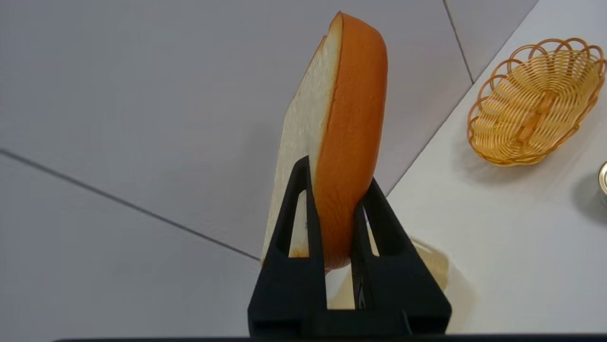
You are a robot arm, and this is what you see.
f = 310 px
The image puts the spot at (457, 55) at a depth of 0.443 m.
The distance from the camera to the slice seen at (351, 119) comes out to 0.094 m.
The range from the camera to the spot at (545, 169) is 0.370 m.
